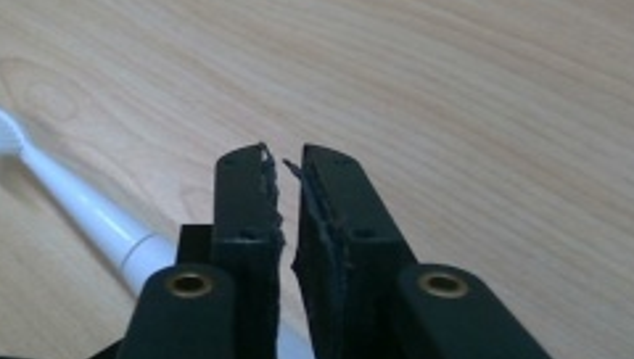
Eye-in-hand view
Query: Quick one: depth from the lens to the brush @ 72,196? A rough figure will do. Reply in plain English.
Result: Somewhere near 176mm.
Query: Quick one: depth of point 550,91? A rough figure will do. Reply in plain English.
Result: Somewhere near 210mm.
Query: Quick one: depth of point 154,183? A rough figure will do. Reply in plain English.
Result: Somewhere near 188mm.
